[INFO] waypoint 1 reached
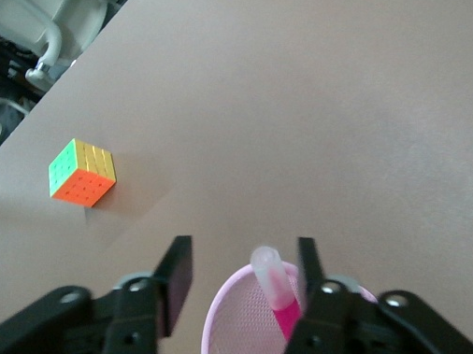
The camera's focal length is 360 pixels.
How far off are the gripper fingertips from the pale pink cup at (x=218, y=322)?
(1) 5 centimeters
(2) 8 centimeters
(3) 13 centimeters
2
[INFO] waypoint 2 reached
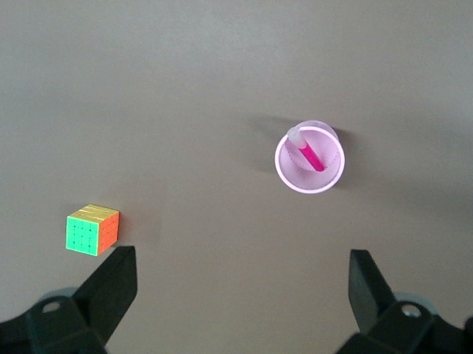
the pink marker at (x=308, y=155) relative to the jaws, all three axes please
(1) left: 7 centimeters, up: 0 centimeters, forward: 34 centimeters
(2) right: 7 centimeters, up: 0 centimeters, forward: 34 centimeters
2
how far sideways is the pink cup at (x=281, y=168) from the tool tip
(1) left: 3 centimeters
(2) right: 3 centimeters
2
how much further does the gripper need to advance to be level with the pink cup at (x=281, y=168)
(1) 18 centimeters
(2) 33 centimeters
2
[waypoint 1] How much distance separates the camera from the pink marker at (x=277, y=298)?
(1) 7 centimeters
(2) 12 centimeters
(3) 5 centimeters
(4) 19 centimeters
4
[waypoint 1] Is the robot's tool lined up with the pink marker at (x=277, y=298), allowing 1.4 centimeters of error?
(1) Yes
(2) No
2
